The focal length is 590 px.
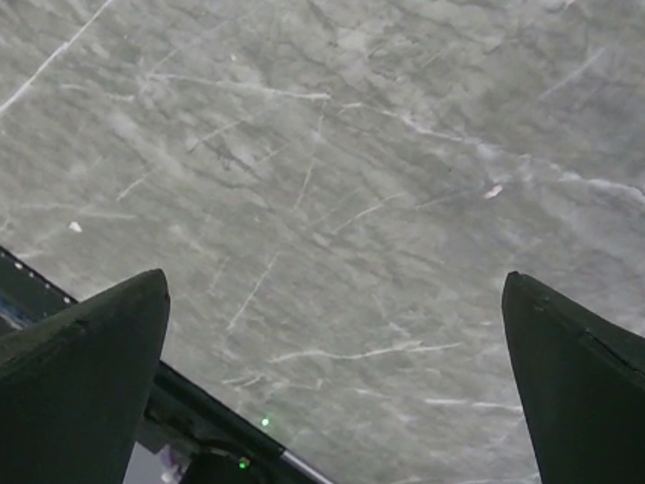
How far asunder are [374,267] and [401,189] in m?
0.05

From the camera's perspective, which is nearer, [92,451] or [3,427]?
[3,427]

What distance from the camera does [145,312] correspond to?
13.7 cm

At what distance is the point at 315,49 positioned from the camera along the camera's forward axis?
245mm

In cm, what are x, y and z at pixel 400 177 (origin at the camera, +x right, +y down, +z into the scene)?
(3.6, -3.0, 26.8)

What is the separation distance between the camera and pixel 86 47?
291 mm

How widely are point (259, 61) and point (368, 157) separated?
0.06 m

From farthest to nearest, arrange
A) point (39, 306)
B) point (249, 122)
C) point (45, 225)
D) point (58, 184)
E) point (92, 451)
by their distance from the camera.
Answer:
point (39, 306) → point (45, 225) → point (58, 184) → point (249, 122) → point (92, 451)

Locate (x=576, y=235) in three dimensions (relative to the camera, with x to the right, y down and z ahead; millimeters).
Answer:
(111, -3, 252)

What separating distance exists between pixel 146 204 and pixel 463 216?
0.597 ft

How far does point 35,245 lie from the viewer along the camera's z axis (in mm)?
412

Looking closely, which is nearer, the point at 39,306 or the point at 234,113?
the point at 234,113

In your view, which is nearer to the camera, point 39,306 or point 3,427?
point 3,427

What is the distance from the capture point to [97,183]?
34.9cm

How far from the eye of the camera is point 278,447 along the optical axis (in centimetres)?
45.4

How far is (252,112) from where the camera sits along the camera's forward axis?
277 mm

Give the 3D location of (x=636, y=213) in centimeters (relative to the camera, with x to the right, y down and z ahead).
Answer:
(12.9, -1.2, 23.5)

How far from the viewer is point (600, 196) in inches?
9.34

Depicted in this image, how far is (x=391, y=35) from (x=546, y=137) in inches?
2.92

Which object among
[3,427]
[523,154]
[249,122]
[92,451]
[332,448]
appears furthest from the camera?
[332,448]

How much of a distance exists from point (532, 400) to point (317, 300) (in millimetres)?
218

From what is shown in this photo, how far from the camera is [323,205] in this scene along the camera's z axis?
0.30 meters

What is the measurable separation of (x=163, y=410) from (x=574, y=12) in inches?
15.88
